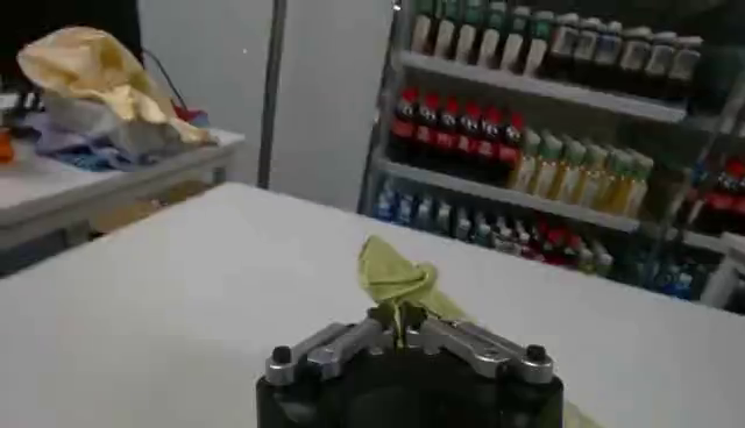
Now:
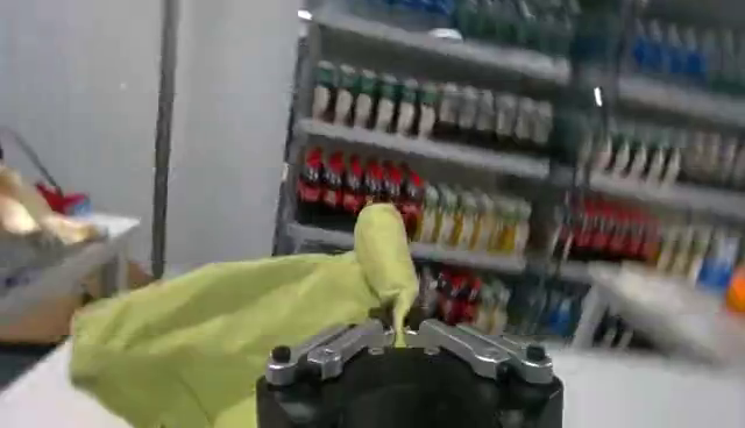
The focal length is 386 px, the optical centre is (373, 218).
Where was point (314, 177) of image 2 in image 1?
[409, 112]
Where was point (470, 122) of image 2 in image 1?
[589, 57]
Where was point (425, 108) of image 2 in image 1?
[535, 41]
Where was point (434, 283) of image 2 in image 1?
[526, 235]
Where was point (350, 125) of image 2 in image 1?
[451, 58]
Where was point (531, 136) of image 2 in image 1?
[667, 74]
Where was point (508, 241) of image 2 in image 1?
[619, 197]
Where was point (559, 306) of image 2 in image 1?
[677, 274]
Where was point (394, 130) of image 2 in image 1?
[498, 65]
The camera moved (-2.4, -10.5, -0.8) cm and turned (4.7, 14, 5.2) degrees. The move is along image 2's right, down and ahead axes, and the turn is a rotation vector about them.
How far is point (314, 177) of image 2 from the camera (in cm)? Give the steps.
Match in image 1: (409, 112)
Lens distortion: small
Corrected for the turn = (409, 112) rotated by (-4.7, -14, -5.2) degrees = (306, 146)
Disparity in y = 146 - 177 = -31 px
Pixels from centre = 146 - 218 = -72 px
Depth = (focal length · move down - pixels from centre · move ahead) / disparity = (386 · (-10.5) - (-72) · (-0.8)) / (-31) = (-4053 - 57.6) / (-31) = -4110.6 / (-31) = 132.6 cm
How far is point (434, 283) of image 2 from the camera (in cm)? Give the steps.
Match in image 1: (526, 235)
Lens distortion: small
Corrected for the turn = (526, 235) rotated by (-4.7, -14, -5.2) degrees = (427, 256)
Disparity in y = 256 - 283 = -27 px
Pixels from centre = 256 - 218 = 38 px
Depth = (focal length · move down - pixels from centre · move ahead) / disparity = (386 · (-10.5) - 38 · (-0.8)) / (-27) = (-4053 - (-30.4)) / (-27) = -4022.6 / (-27) = 149.0 cm
